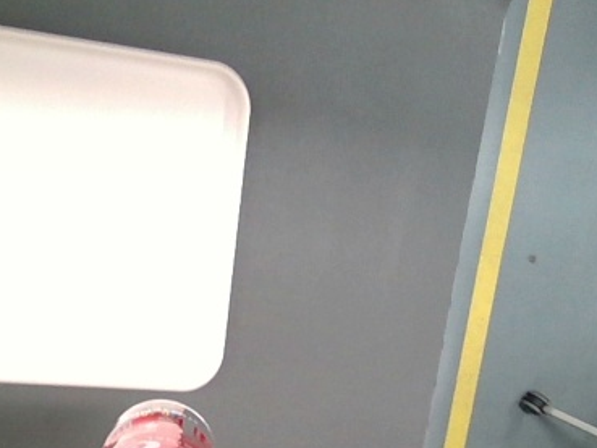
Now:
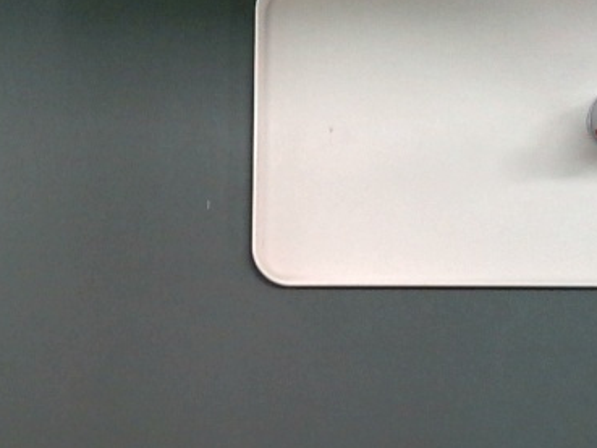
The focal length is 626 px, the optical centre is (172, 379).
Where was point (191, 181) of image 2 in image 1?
out of view
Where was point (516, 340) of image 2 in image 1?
[57, 431]
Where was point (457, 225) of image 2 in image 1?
out of view
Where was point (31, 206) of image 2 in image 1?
out of view
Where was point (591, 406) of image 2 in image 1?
out of view
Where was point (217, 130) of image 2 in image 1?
out of view
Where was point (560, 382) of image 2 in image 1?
out of view
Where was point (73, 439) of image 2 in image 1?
out of view
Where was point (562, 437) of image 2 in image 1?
out of view
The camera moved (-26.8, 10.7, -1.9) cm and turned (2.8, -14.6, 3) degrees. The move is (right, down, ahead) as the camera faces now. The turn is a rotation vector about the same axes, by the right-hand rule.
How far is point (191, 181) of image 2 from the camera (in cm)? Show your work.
Match in image 1: out of view, so can't triangulate
Depth: about 54.5 cm
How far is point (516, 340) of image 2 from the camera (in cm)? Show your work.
Match in image 1: (57, 431)
Lens distortion: small
Without the rotation = (57, 431) rotated by (-2.8, 14.6, -3) degrees = (221, 463)
Parallax in x = 221 - 516 = -295 px
Pixels from centre = 221 - 172 = 49 px
Depth = (focal length * move right - pixels from centre * move ahead) / parallax = (626 * (-26.8) - 49 * (-1.9)) / (-295) = (-16776.8 - (-93.1)) / (-295) = -16683.7 / (-295) = 56.6 cm
